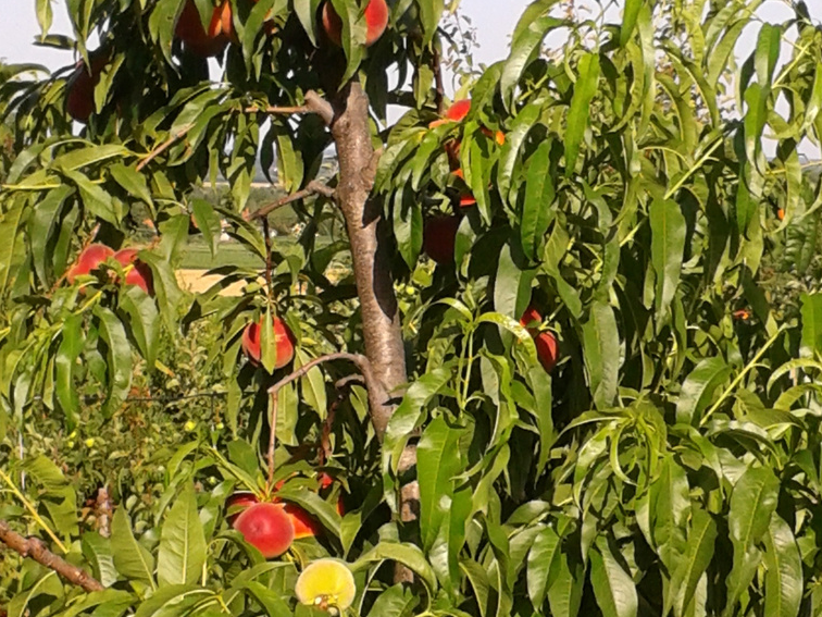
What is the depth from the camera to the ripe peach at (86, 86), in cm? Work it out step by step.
Opposite edges: (100, 50), (81, 124)
Physical size across the line of sight ≈ 9.4 cm
Size in the image = √((100 - 81)² + (124 - 50)²) = 76 px
Focal length ≈ 1510 px
Depth = focal length × physical size / size in the image = 1510 × 9.4 / 76 = 186.8 cm
